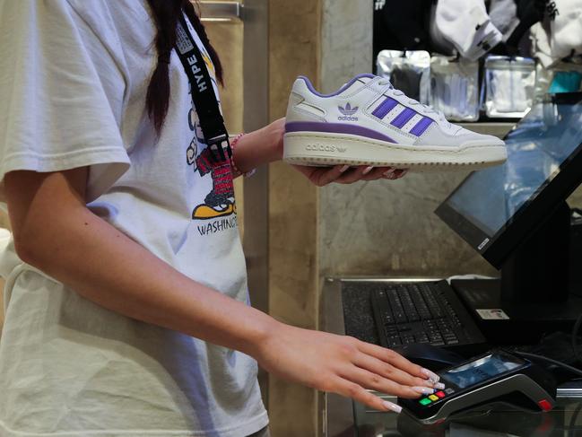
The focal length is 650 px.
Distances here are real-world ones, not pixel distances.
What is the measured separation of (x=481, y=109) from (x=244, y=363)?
4.32 feet

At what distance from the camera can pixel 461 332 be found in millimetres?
1074

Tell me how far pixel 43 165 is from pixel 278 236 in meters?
1.50

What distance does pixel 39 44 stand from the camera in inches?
21.7

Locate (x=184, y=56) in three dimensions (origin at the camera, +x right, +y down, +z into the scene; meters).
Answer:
(-0.11, -0.17, 0.70)

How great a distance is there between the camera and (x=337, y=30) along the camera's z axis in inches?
62.8

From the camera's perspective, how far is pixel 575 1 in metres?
1.85

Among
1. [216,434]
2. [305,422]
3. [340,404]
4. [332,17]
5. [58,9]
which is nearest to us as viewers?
[58,9]

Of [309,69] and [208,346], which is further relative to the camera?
[309,69]

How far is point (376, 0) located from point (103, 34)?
1490 mm

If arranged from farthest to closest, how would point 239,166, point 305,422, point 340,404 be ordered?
1. point 305,422
2. point 239,166
3. point 340,404

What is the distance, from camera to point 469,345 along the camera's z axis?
102cm

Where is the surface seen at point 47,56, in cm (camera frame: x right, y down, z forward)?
(-21, -14, 55)

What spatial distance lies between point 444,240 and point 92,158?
120 cm

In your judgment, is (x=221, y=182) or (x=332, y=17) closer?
(x=221, y=182)

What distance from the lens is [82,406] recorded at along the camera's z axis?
24.7 inches

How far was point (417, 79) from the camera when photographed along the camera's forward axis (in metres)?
1.78

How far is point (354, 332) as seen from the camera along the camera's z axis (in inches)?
44.9

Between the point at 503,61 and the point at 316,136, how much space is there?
1213mm

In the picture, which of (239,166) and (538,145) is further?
(538,145)

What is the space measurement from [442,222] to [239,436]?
1.00 metres

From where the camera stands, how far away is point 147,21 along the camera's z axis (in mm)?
646

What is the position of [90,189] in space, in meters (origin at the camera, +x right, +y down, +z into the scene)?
(-0.18, -0.03, 0.60)
